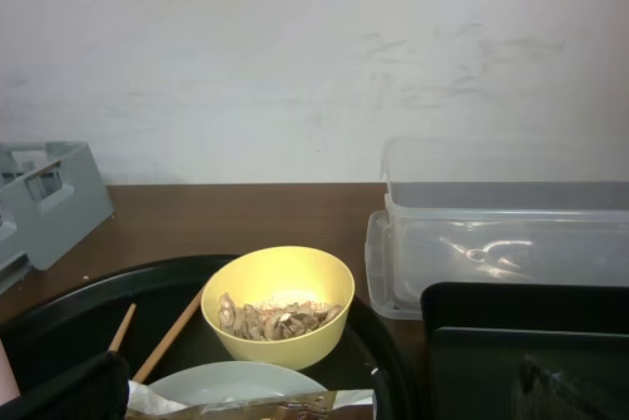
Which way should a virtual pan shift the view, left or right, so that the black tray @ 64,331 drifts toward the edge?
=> right
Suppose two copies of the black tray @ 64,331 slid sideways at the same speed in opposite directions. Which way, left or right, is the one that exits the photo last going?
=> right
